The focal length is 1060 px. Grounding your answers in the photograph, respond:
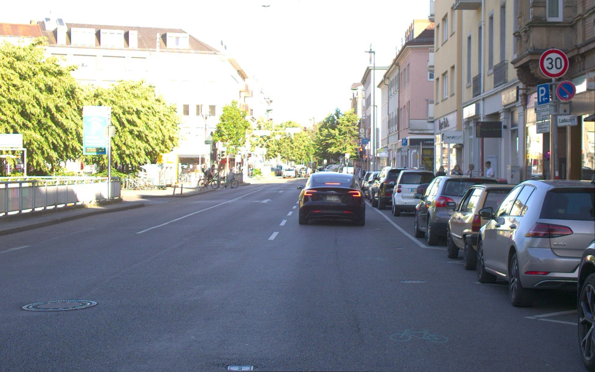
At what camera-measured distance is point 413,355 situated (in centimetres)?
863

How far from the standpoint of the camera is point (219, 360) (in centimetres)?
829

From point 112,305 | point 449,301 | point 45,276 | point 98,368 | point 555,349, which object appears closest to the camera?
point 98,368

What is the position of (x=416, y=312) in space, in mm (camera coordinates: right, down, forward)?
(1273, 1364, 11222)

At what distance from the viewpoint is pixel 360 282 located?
14.0 metres

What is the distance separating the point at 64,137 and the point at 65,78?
3207 mm

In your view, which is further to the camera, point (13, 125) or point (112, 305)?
point (13, 125)

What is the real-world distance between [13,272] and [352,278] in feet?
15.9

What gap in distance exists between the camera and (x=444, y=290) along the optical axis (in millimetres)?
13309

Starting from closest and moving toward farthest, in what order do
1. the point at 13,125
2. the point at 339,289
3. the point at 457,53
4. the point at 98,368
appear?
the point at 98,368 → the point at 339,289 → the point at 13,125 → the point at 457,53

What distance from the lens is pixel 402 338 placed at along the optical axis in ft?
31.4

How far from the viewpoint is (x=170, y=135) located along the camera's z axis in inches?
2808

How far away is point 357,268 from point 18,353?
8206 millimetres

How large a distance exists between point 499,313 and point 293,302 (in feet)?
7.34

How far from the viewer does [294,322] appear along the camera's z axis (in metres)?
10.2

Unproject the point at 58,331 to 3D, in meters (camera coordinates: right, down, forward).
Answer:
(-2.12, 1.32, 9.49)

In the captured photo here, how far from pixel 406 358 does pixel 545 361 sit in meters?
1.11

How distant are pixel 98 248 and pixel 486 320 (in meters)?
10.4

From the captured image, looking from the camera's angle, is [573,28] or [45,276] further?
[573,28]

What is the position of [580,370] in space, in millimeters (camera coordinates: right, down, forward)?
(2188, 1438, 8152)

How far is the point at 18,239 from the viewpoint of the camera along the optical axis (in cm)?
2253

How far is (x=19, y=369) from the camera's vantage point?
7.87 meters

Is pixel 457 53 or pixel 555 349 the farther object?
pixel 457 53
